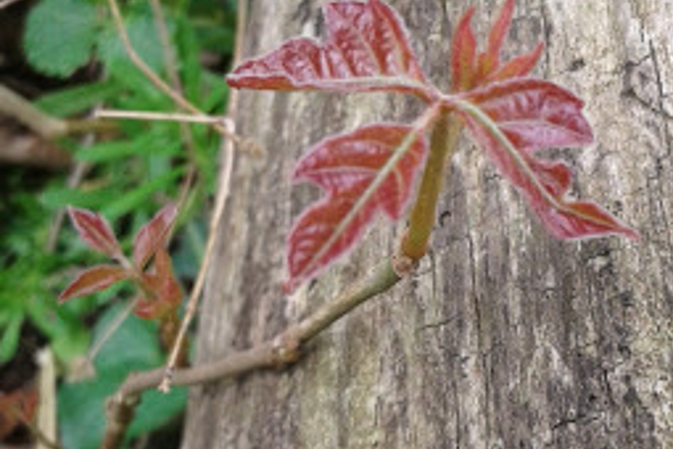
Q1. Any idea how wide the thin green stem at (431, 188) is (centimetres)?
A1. 0.3 cm

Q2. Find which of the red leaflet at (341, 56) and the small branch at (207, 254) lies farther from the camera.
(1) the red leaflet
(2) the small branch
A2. 2

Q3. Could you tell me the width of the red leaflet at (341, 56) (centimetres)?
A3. 1.5 cm

